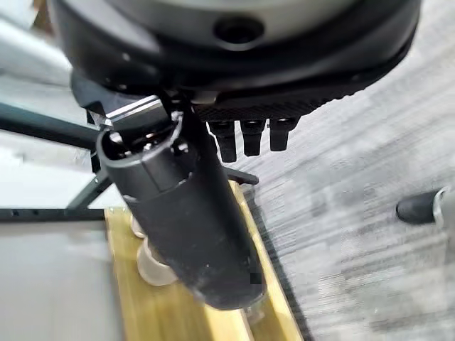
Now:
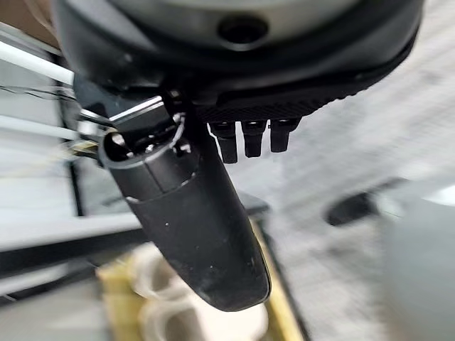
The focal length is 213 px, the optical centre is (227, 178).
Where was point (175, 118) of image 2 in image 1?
on the gripper
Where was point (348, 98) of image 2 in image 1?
hidden
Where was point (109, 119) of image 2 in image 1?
on the gripper
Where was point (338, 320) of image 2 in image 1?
[337, 278]
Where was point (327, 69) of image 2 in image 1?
on the gripper
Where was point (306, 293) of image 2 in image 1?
[307, 252]
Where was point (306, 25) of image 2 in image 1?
on the gripper
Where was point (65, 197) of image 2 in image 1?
hidden
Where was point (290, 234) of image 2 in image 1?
[296, 196]
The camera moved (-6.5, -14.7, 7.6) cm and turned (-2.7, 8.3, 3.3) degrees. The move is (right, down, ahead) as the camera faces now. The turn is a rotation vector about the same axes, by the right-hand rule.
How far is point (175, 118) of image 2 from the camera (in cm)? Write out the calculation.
Same point in image 1: it moves with the camera, so can't triangulate
Depth by eye ≈ 5.4 cm
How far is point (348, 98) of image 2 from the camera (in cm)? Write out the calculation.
Same point in image 1: hidden, so can't triangulate
Depth by eye ≈ 56.5 cm
